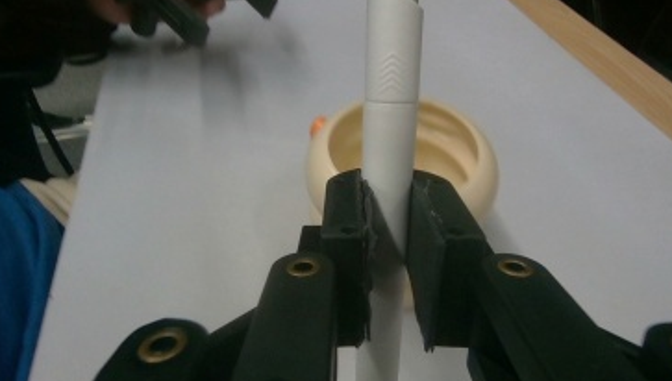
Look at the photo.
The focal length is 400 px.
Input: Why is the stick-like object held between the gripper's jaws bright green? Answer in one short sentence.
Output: The object held between the jaws is white, not bright green.
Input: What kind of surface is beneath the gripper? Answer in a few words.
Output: A white-covered tabletop
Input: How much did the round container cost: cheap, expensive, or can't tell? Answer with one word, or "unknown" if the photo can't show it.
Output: Unknown
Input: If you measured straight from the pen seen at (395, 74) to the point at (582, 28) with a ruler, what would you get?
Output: 54.5 centimeters
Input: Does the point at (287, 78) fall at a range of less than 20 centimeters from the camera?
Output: No
